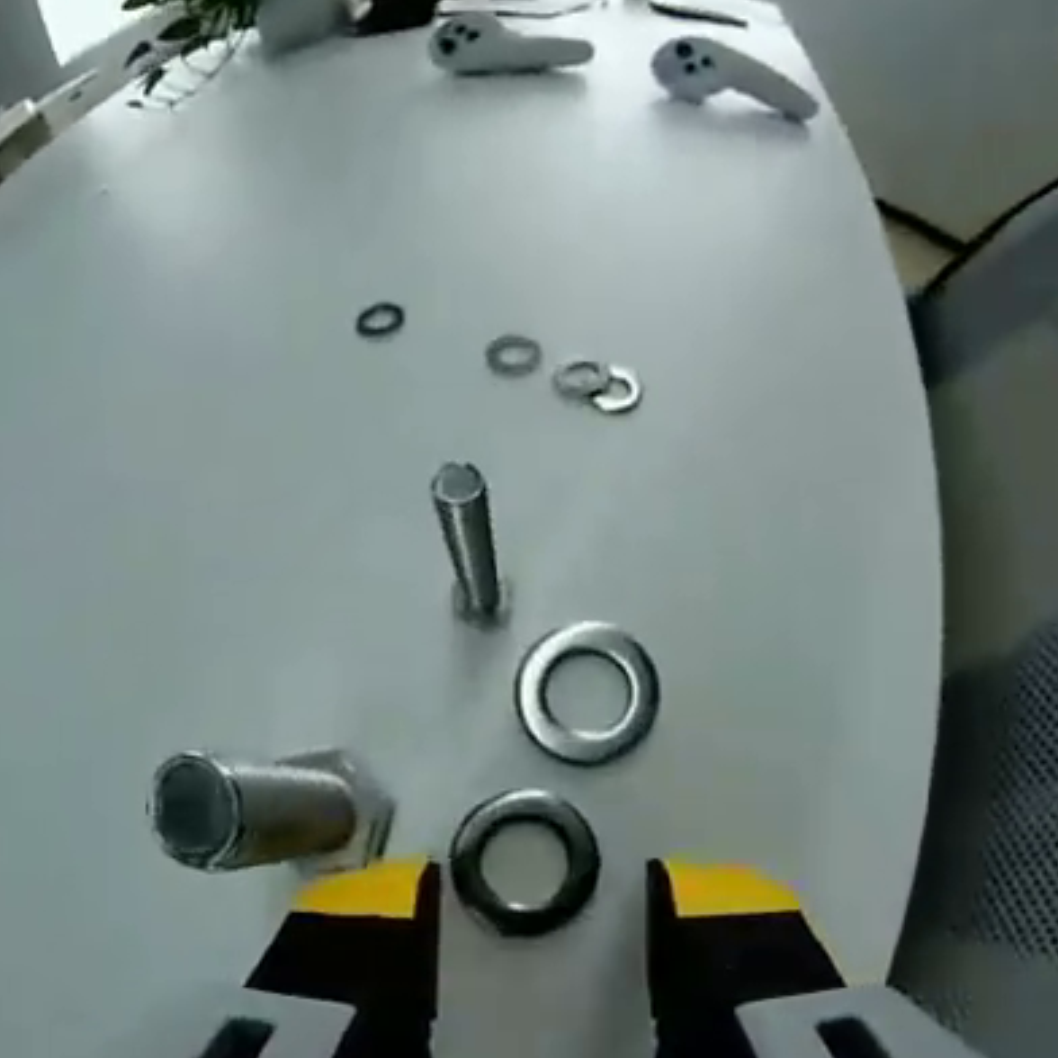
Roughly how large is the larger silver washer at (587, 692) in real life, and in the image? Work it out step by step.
Real size ≈ 3.6 cm
Edges: (523, 725), (649, 662)
Size in pixels = √((649 - 523)² + (725 - 662)²) = 141 px
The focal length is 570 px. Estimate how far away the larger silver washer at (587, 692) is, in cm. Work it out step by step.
Distance from the camera = focal length · real size / size in pixels = 570 · 3.6 / 141 = 14.6 cm
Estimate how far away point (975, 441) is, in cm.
18.5
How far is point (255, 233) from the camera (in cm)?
22.3
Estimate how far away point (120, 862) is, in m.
0.125
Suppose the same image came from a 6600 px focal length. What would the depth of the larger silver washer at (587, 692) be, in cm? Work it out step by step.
Distance from the camera = focal length · real size / size in pixels = 6600 · 3.6 / 141 = 168.5 cm
